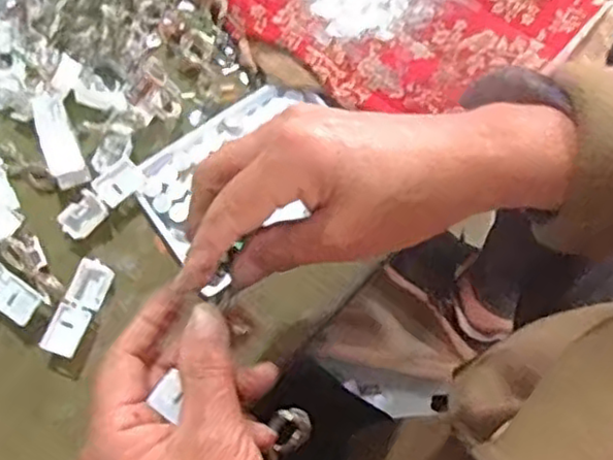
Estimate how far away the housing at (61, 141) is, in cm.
42.8
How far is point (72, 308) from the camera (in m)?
0.396
